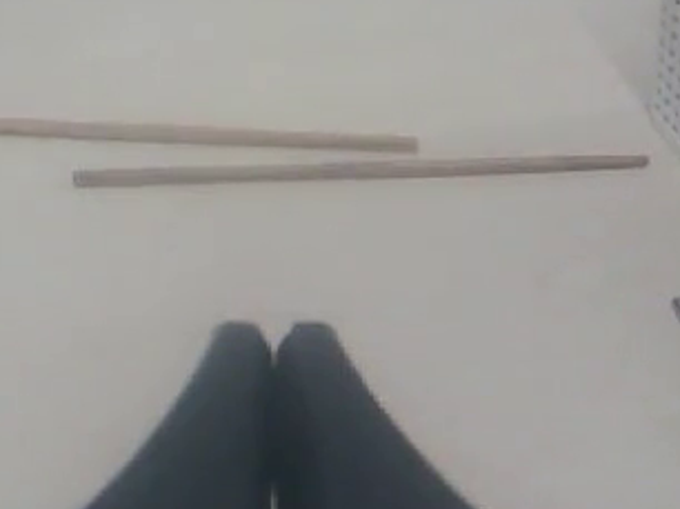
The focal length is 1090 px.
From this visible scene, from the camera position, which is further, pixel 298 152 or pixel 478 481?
pixel 298 152

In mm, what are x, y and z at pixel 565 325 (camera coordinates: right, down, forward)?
(78, 24, 391)

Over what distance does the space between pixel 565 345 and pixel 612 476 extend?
0.053m

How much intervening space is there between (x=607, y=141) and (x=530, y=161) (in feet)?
0.131

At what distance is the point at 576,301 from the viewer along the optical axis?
0.401m

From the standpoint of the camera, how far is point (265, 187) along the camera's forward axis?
45.8cm

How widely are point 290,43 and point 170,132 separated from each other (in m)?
0.100

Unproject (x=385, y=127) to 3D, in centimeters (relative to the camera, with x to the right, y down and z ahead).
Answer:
(2.1, -5.7, 48.9)

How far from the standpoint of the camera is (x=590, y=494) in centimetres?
33.9

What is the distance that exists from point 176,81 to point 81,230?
11.5 cm

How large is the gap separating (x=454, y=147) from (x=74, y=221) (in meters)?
0.165

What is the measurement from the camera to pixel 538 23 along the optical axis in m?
0.561

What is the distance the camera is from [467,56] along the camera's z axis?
53.6cm

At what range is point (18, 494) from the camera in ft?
1.120

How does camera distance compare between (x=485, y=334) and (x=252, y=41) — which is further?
(x=252, y=41)

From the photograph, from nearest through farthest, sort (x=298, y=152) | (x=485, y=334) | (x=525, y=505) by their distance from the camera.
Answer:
(x=525, y=505), (x=485, y=334), (x=298, y=152)

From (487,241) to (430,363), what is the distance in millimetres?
71

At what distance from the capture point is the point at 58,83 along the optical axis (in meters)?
0.523

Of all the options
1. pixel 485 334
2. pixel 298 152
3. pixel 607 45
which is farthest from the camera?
pixel 607 45

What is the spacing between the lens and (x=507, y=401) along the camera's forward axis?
366 millimetres

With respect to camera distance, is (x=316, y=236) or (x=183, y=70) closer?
(x=316, y=236)

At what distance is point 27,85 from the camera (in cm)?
52.2

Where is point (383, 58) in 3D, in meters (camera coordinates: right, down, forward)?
(0.022, -0.096, 0.535)
